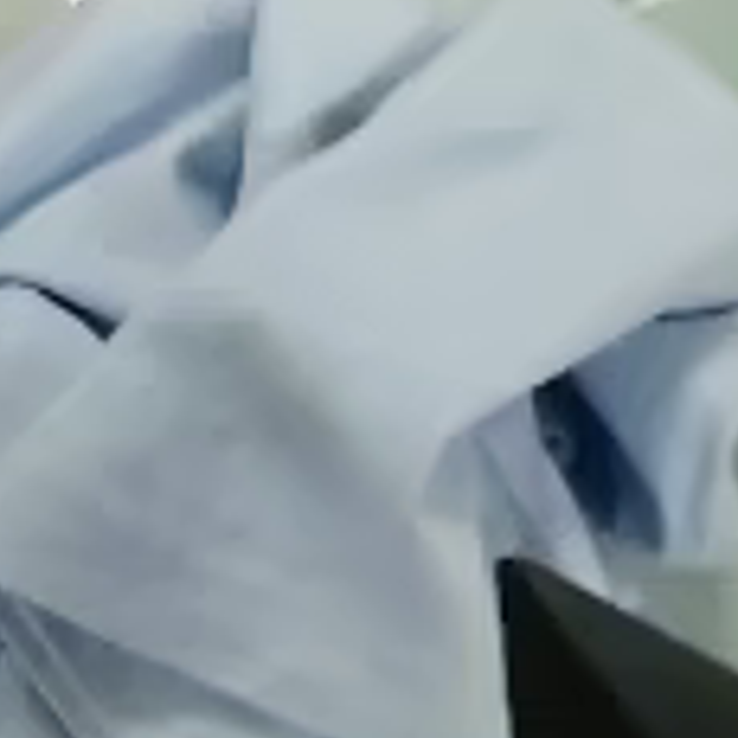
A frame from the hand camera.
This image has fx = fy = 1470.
### What's the 3D distance point (311, 112) to point (644, 587)?
a. 8 centimeters
b. 12 centimeters
b.

### Give me the depth of point (311, 112).
a. 32 centimeters
b. 80 centimeters
c. 125 centimeters
d. 51 centimeters
a.

### Please tell me the depth of point (593, 484) as seen from the camera.
a. 31 centimeters
b. 21 centimeters
c. 47 centimeters
a.

### How far is point (612, 632) from me, looking through this camera?
a. 30 centimeters
b. 10 centimeters
c. 17 centimeters
d. 52 centimeters
c.

### Is point (721, 715) located more distant from the camera compared to point (644, 587)?
a. No
b. Yes
a.

